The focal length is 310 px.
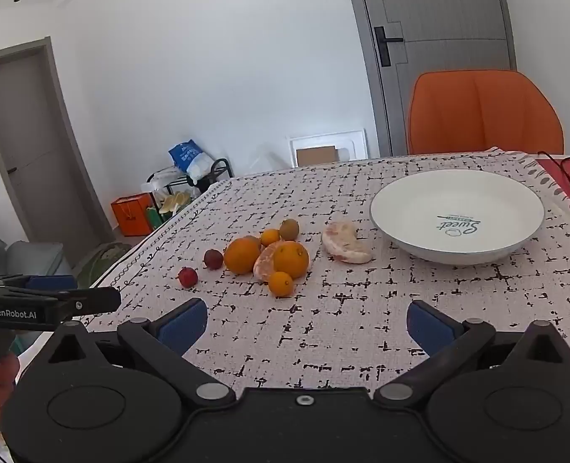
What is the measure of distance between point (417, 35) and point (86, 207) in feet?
9.472

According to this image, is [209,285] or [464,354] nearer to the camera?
[464,354]

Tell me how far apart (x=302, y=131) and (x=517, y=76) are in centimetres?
134.8

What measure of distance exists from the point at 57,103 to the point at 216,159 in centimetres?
161.0

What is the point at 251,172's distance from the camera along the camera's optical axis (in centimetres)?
185.9

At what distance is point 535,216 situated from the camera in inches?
9.91

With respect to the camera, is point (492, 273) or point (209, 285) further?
point (209, 285)

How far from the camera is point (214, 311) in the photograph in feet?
1.034

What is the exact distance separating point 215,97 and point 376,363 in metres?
2.029

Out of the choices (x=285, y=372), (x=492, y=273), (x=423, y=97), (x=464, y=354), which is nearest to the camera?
(x=464, y=354)

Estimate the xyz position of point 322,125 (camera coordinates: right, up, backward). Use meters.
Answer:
(0.219, 0.632, -1.792)

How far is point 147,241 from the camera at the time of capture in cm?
52.2

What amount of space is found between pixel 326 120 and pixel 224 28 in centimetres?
89.7

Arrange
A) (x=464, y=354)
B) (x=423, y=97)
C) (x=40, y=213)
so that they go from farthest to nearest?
(x=40, y=213)
(x=423, y=97)
(x=464, y=354)

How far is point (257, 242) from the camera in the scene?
38.0cm

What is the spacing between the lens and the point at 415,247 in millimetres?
266

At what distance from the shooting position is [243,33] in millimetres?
1629

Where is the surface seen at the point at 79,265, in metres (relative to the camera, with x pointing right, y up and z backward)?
(-1.864, -0.314, -2.377)

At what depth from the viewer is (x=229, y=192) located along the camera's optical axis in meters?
0.642

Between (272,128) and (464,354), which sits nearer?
(464,354)

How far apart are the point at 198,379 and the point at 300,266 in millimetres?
263

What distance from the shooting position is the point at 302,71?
5.450 ft

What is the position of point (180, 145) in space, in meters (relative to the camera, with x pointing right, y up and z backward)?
(-0.724, 0.585, -2.004)
